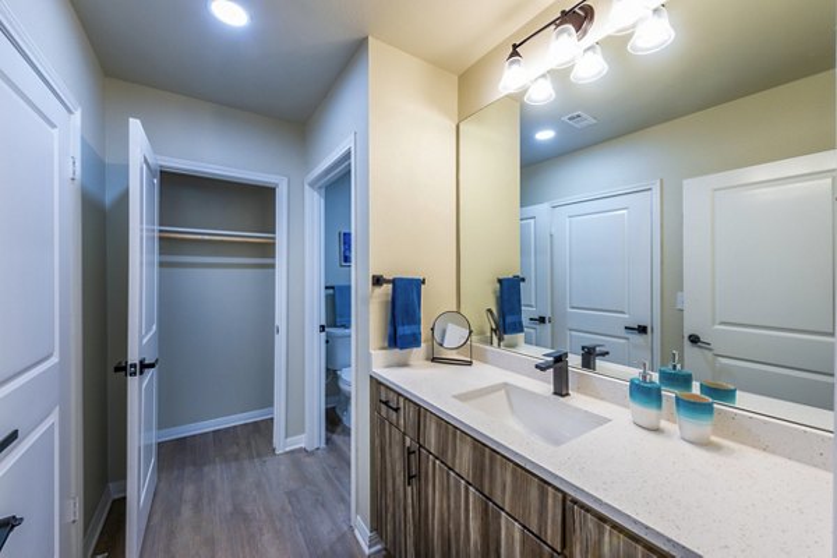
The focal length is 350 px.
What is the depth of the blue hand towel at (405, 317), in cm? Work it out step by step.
Endpoints: (406, 277), (404, 349)
Real size: about 34.9 cm
Apparent size = sqrt((406 - 404)^2 + (349 - 277)^2) = 72 px
Depth = focal length * real size / apparent size = 350 * 34.9 / 72 = 169.7 cm
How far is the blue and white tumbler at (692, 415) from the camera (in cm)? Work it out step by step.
Endpoints: (694, 392), (694, 443)
Real size: about 13.8 cm
Apparent size = 443 - 392 = 51 px
Depth = focal length * real size / apparent size = 350 * 13.8 / 51 = 94.7 cm
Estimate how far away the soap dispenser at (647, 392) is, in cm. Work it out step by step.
Endpoints: (644, 362), (648, 430)
Real size: about 20.4 cm
Apparent size = sqrt((648 - 644)^2 + (430 - 362)^2) = 68 px
Depth = focal length * real size / apparent size = 350 * 20.4 / 68 = 105.0 cm
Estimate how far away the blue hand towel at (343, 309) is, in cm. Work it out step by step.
Endpoints: (342, 284), (342, 327)
Real size: about 39.4 cm
Apparent size = 327 - 284 = 43 px
Depth = focal length * real size / apparent size = 350 * 39.4 / 43 = 320.7 cm
